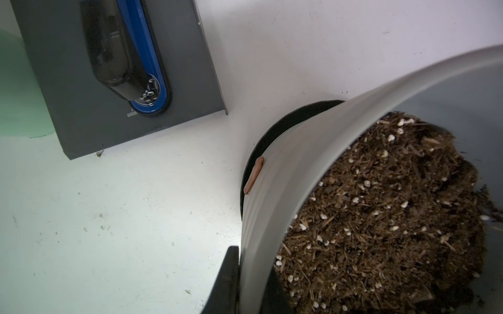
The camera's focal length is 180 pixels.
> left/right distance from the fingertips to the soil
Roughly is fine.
right: 127 mm
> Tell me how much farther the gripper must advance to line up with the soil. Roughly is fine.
49 mm
